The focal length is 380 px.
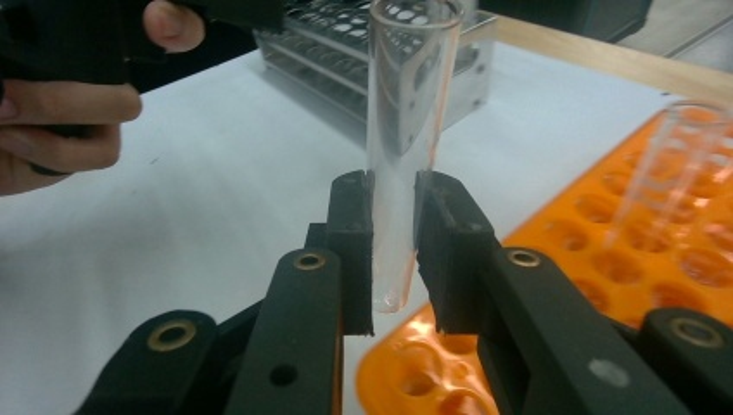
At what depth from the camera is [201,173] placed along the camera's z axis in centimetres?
31.3

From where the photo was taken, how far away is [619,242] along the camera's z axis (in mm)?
159

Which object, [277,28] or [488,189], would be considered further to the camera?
[488,189]

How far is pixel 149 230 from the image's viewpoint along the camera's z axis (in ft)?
0.896

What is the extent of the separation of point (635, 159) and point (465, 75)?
141 mm

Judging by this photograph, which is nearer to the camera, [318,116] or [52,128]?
[52,128]

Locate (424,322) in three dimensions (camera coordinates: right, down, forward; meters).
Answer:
(0.023, 0.045, 0.146)

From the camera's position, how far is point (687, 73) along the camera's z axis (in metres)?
0.359

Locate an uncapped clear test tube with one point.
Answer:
[403,130]

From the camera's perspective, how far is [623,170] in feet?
0.614

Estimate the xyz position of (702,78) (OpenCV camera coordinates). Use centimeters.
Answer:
(31.6, -12.0, 35.0)

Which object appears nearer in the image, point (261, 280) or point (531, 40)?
point (261, 280)

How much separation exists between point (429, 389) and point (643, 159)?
158 millimetres

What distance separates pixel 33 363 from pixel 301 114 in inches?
10.29

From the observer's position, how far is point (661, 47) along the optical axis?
5.566 feet

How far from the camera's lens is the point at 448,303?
81 millimetres

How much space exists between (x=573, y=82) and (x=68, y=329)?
0.425 metres

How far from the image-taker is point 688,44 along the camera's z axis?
1.685 meters
